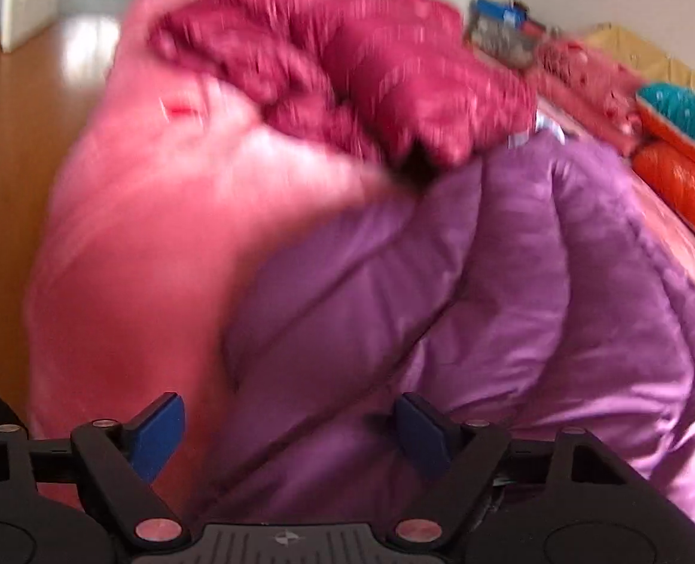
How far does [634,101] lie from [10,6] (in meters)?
2.539

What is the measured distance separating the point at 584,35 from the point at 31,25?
8.457ft

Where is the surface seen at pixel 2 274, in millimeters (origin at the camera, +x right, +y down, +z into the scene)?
(-695, -25, 710)

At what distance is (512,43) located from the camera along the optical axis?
210.3 centimetres

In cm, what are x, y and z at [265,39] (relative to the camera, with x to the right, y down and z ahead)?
(-7.9, -25.6, 41.4)

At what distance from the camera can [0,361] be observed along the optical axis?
60.1 cm

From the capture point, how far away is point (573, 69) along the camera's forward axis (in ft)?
4.865

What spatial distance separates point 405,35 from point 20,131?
124.8 cm

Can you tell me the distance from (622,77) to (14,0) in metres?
2.526

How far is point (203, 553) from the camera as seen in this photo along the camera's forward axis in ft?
0.167

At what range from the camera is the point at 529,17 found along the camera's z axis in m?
2.122

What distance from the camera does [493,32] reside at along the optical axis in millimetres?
2206

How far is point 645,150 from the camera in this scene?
1248 millimetres

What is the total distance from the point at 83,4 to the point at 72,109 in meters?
1.558

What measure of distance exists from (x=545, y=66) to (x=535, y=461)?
1.995m

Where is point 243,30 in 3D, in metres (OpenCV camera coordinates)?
(-0.103, -0.268, 0.410)

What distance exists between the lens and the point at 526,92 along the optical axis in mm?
506

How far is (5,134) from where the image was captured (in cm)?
101.1
